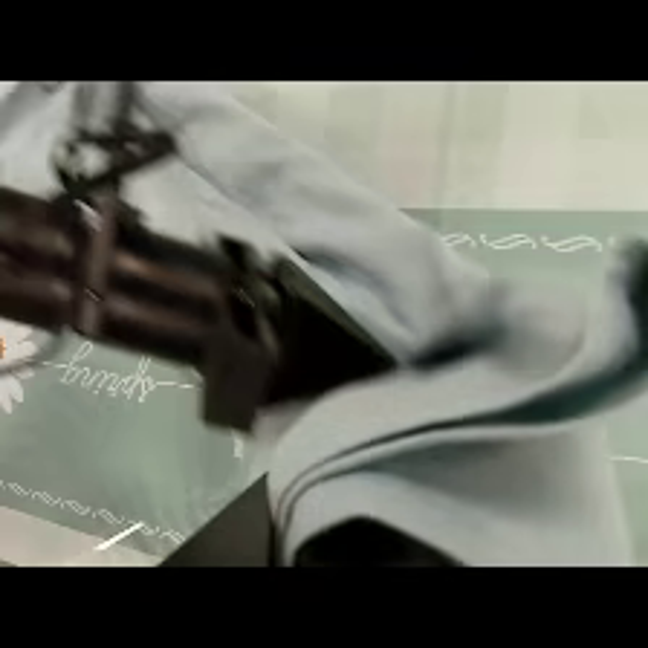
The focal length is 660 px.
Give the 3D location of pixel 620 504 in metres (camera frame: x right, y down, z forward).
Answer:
(0.186, 0.080, 0.366)

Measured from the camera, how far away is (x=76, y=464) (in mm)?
560

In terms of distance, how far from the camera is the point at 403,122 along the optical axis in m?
0.43

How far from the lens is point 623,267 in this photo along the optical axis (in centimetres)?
36.9

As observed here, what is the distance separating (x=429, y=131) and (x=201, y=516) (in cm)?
31.5

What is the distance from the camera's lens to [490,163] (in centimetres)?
40.5

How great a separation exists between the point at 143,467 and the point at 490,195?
32.5 cm

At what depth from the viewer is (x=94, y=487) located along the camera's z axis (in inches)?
21.67

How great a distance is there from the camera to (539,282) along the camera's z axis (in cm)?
39.0

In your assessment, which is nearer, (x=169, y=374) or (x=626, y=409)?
(x=626, y=409)

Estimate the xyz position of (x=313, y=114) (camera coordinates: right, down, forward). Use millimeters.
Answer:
(23, -171, 462)

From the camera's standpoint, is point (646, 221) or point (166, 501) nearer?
point (646, 221)

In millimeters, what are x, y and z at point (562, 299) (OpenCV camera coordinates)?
(162, -35, 383)

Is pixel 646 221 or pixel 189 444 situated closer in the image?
pixel 646 221

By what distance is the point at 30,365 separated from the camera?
23.21 inches

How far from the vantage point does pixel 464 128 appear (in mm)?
413

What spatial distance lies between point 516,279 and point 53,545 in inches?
17.01

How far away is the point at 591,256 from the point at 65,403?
0.42 meters

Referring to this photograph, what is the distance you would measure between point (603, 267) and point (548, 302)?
0.03 metres

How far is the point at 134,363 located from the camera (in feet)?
1.75

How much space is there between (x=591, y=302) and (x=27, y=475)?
47.3 cm
